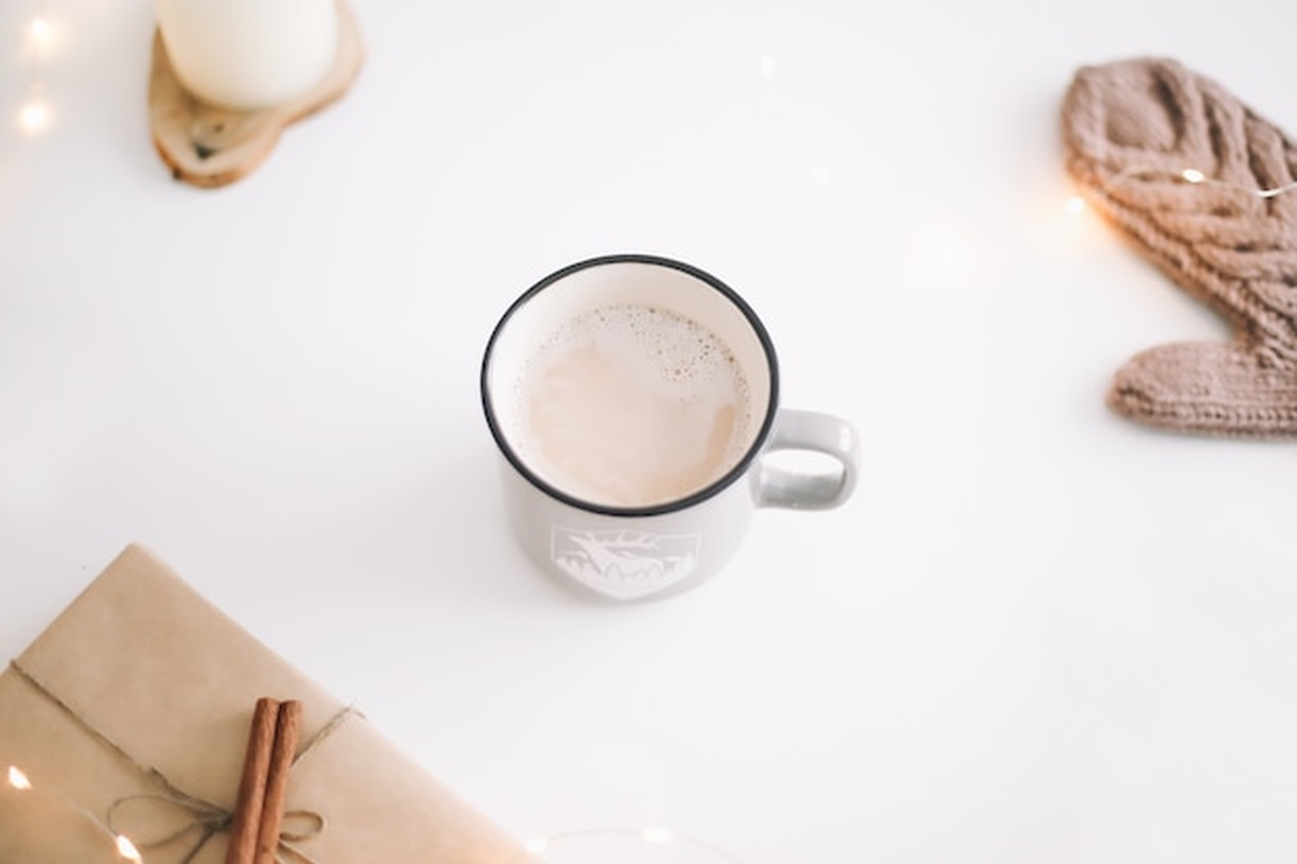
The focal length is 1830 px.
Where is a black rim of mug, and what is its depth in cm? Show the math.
Position in the image: (655, 506)
Endpoints: (481, 392), (777, 384)
Apparent span = √((777 − 481)² + (392 − 384)²) = 296 px
Actual span ≈ 8.6 cm
Depth = focal length × actual span ÷ apparent span = 1830 × 8.6 ÷ 296 = 53.2 cm
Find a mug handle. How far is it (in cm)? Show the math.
Position in the image: (802, 481)
Endpoints: (765, 506), (846, 421)
Apparent span = √((846 − 765)² + (506 − 421)²) = 117 px
Actual span ≈ 3.6 cm
Depth = focal length × actual span ÷ apparent span = 1830 × 3.6 ÷ 117 = 56.3 cm
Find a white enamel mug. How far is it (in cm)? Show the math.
Position in the image: (693, 512)
Endpoints: (498, 326), (829, 508)
Apparent span = √((829 − 498)² + (508 − 326)²) = 378 px
Actual span ≈ 11.6 cm
Depth = focal length × actual span ÷ apparent span = 1830 × 11.6 ÷ 378 = 56.2 cm
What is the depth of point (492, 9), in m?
0.68
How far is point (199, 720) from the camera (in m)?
0.55
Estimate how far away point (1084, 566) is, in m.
0.61
